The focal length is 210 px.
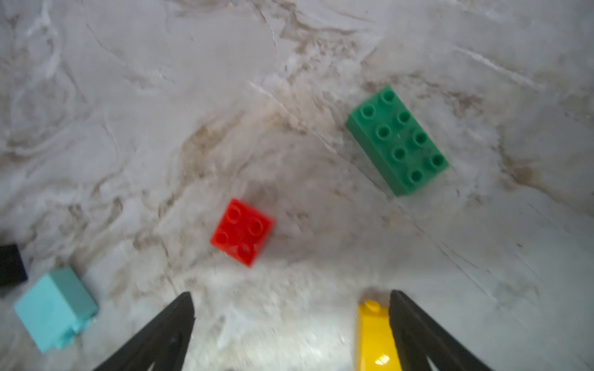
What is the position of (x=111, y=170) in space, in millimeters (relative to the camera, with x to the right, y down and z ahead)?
(-145, -10, 167)

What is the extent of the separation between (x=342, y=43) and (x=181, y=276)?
0.683 ft

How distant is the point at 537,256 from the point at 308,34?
22.2 cm

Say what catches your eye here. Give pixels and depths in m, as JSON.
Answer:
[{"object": "red four-stud brick", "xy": [243, 232], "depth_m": 0.135}, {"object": "green eight-stud brick", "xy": [398, 139], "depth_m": 0.135}, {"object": "yellow brick", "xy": [374, 334], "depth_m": 0.127}]

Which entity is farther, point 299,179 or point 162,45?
point 162,45

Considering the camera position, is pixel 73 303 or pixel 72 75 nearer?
pixel 73 303

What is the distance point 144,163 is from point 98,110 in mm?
61

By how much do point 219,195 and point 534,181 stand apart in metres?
0.225

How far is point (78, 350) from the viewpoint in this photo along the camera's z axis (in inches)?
6.02

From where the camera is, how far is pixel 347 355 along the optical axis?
141 mm

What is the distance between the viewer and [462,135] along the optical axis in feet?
0.497

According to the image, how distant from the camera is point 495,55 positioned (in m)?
0.156

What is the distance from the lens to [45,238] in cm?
16.4

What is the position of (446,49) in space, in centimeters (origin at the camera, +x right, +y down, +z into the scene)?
(11.8, -9.6, 15.9)

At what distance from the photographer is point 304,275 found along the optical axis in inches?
5.84

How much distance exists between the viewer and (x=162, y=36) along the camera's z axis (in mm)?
178

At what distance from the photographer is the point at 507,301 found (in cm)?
13.8
